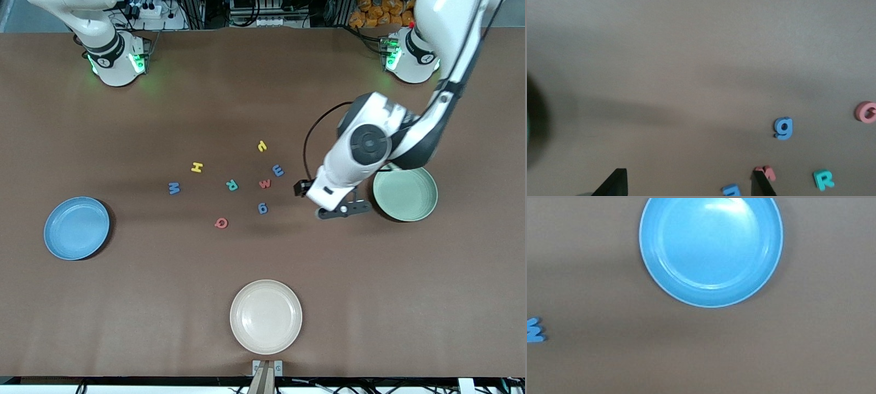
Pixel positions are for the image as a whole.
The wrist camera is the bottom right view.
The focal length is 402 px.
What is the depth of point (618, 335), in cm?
61.1
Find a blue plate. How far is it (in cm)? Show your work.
Location: (710, 236)
Edges: (638, 236), (783, 236)
Apparent size = 783 - 638 = 145 px
Actual size ≈ 20.0 cm
Distance from the camera = focal length * actual size / apparent size = 402 * 20.0 / 145 = 55.4 cm
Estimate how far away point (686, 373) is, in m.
0.619
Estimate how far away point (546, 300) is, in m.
0.606
